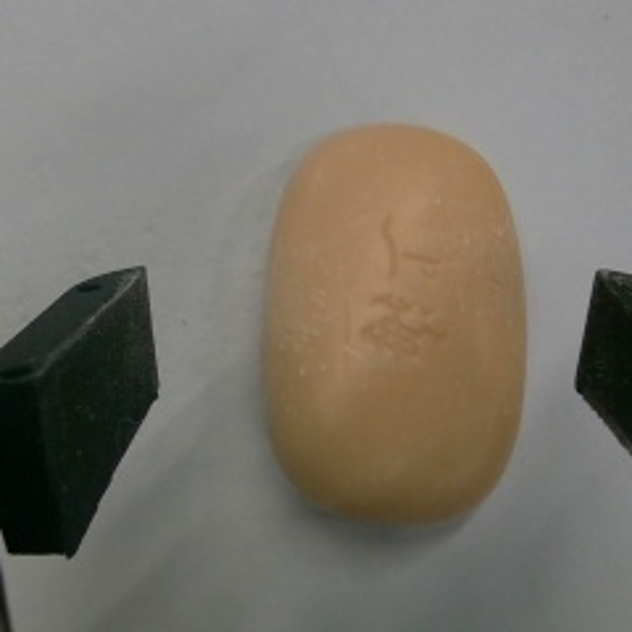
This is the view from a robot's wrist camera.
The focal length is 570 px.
Looking at the picture, what's the actual width of the oval tan soap bar at pixel (396,304)?
A) 0.026 metres
B) 0.056 metres
B)
How long is the oval tan soap bar at pixel (396,304) physically?
A) 0.144 metres
B) 0.358 metres
C) 0.227 metres
D) 0.091 metres
D)
Estimate how far from the lens the oval tan soap bar at pixel (396,304) is.
A) 0.028 metres
B) 0.244 metres
C) 0.119 metres
D) 0.058 metres
C)
